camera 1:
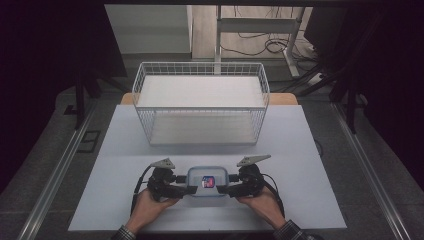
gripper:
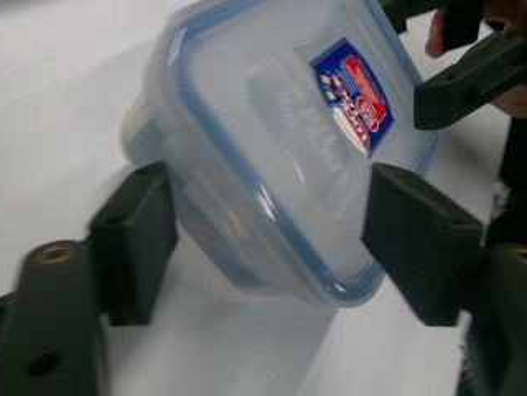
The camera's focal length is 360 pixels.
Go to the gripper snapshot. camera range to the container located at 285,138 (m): 0.111
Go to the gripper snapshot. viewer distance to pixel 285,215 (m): 0.090
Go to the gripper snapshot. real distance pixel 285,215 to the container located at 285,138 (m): 0.031
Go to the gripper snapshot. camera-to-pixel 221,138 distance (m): 0.087
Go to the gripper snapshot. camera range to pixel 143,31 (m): 0.174
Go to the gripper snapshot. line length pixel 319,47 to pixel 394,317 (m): 0.122
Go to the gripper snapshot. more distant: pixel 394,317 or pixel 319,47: pixel 394,317
